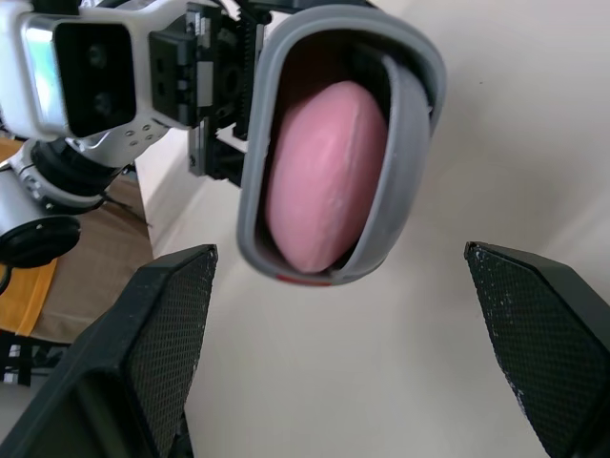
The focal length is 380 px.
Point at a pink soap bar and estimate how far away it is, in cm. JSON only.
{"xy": [334, 135], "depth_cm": 7.7}
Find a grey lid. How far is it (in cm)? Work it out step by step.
Location: (416, 95)
Endpoints: (250, 130), (424, 160)
Span in pixels = √((424 - 250)² + (160 - 130)²) = 177 px
Physical span ≈ 4.1 cm
Distance from the camera = focal length · physical span / span in pixels = 380 · 4.1 / 177 = 8.8 cm
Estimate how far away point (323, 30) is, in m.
0.08
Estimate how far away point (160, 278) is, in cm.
6.9
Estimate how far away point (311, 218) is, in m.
0.08
